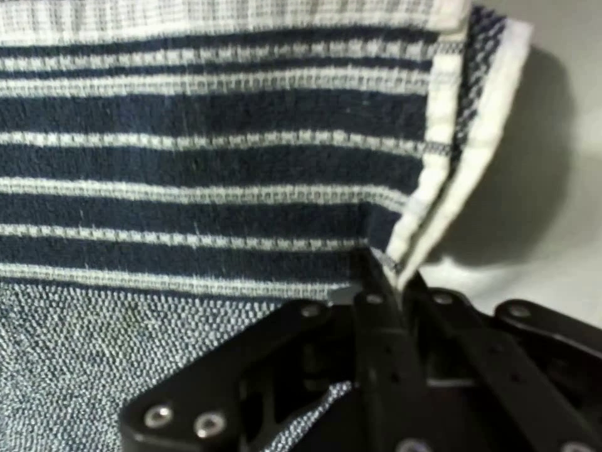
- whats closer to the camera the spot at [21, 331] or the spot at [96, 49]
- the spot at [96, 49]
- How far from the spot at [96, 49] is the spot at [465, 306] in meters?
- roughly 0.147 m
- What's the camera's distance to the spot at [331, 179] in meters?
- roughly 0.159 m
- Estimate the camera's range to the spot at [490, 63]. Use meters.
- roughly 0.139 m
